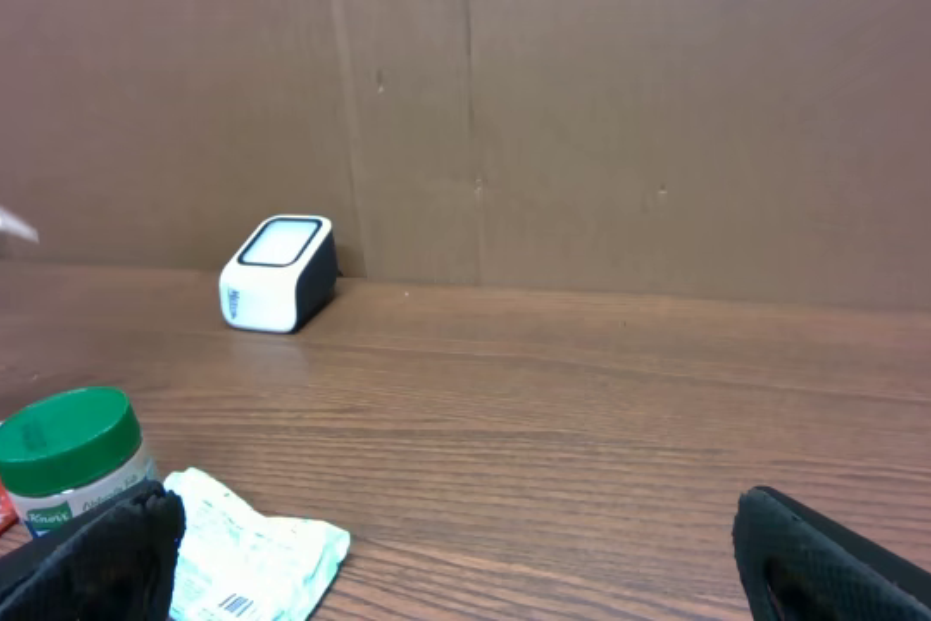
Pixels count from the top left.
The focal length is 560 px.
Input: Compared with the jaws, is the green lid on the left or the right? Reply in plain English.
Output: Going by the photo, left.
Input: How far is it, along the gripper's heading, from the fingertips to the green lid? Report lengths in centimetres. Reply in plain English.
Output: Still 13.7 centimeters.
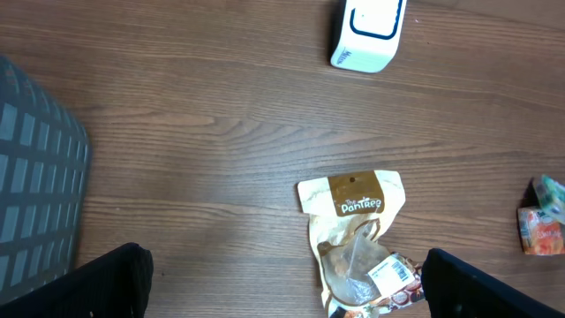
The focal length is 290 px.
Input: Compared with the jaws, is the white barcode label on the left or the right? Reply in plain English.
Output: Going by the photo, right.
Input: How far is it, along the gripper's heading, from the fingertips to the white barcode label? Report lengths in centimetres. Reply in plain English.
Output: Still 19.5 centimeters.
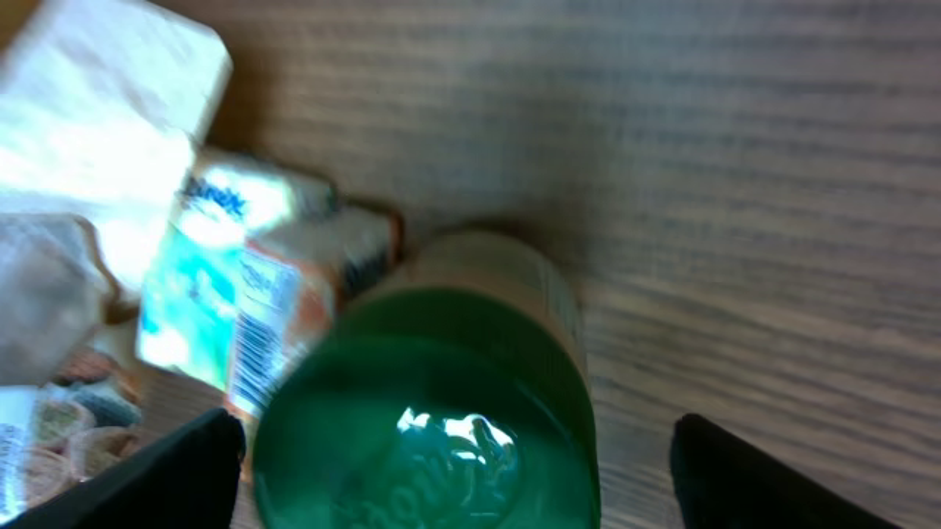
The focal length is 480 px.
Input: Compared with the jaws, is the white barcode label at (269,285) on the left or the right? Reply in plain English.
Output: Going by the photo, left.
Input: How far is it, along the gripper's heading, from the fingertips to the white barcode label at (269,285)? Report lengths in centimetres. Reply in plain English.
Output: Still 2.8 centimeters.
